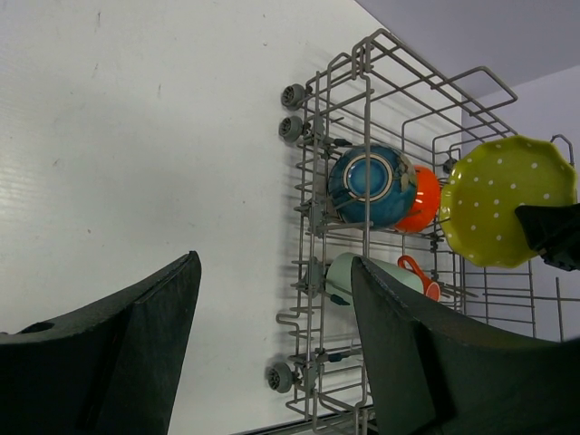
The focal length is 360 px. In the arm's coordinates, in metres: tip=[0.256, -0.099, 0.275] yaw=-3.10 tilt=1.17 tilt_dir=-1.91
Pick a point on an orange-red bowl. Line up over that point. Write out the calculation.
Orange-red bowl: pixel (421, 213)
Where the gripper would land: (107, 264)
Error right in the picture ≈ 0.388 m
Error up in the picture ≈ 0.081 m
Picture right, in the arm's axes = (cos(yaw), sin(yaw)) = (cos(-3.10), sin(-3.10)) = (-0.999, -0.042)
Picture up, in the arm's axes = (-sin(yaw), cos(yaw)) = (0.042, -0.999)
Move = error right · picture right + error up · picture up = 0.388 · (-0.999, -0.042) + 0.081 · (0.042, -0.999) = (-0.384, -0.097) m
Goal = tip + move = (0.256, -0.099) + (-0.384, -0.097) = (-0.128, -0.196) m
Distance to move = √((-0.384)² + (-0.097)²) = 0.396 m
Already lined up (within 0.02 m)? 0.396 ≥ 0.02, so no
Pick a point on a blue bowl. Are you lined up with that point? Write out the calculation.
Blue bowl: pixel (393, 178)
Where the gripper would land: (107, 264)
Error right in the picture ≈ 0.279 m
Error up in the picture ≈ 0.109 m
Picture right, in the arm's axes = (cos(yaw), sin(yaw)) = (cos(-3.10), sin(-3.10)) = (-0.999, -0.042)
Picture up, in the arm's axes = (-sin(yaw), cos(yaw)) = (0.042, -0.999)
Move = error right · picture right + error up · picture up = 0.279 · (-0.999, -0.042) + 0.109 · (0.042, -0.999) = (-0.274, -0.121) m
Goal = tip + move = (0.256, -0.099) + (-0.274, -0.121) = (-0.018, -0.220) m
Distance to move = √((-0.274)² + (-0.121)²) = 0.300 m
Lined up (within 0.02 m)? 0.300 ≥ 0.02, so no
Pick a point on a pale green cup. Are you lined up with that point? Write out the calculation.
Pale green cup: pixel (337, 285)
Where the gripper would land: (107, 264)
Error right in the picture ≈ 0.252 m
Error up in the picture ≈ -0.023 m
Picture right, in the arm's axes = (cos(yaw), sin(yaw)) = (cos(-3.10), sin(-3.10)) = (-0.999, -0.042)
Picture up, in the arm's axes = (-sin(yaw), cos(yaw)) = (0.042, -0.999)
Move = error right · picture right + error up · picture up = 0.252 · (-0.999, -0.042) + (-0.023) · (0.042, -0.999) = (-0.253, 0.012) m
Goal = tip + move = (0.256, -0.099) + (-0.253, 0.012) = (0.003, -0.087) m
Distance to move = √((-0.253)² + 0.012²) = 0.253 m
Lined up (within 0.02 m)? 0.253 ≥ 0.02, so no
